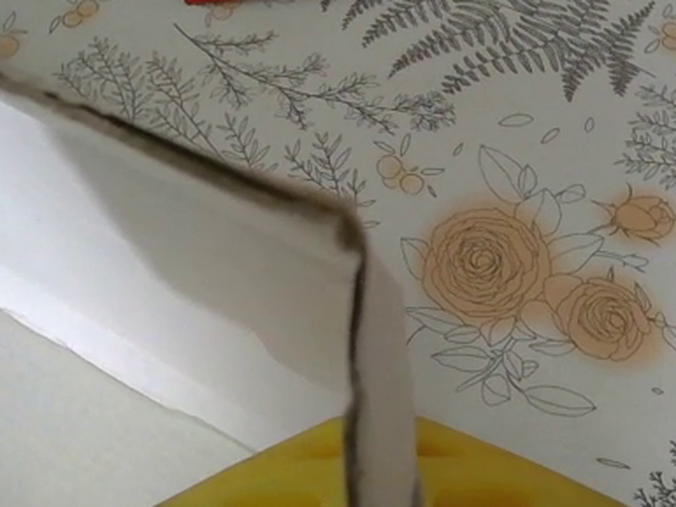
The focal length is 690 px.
<question>Between the surface at [657, 325] and the surface at [346, 100], which is further from where the shot was taken?</question>
<answer>the surface at [346, 100]</answer>
<question>Between the surface at [559, 485] and the surface at [661, 269], which is further from where the shot was taken?</question>
<answer>the surface at [661, 269]</answer>
<question>How far into the scene is the surface at [16, 327], counting from the camera, in mm?</question>
<answer>approx. 233 millimeters</answer>
<question>How far from the camera would you say the surface at [67, 355] is, in mm?</question>
<answer>approx. 228 millimeters</answer>
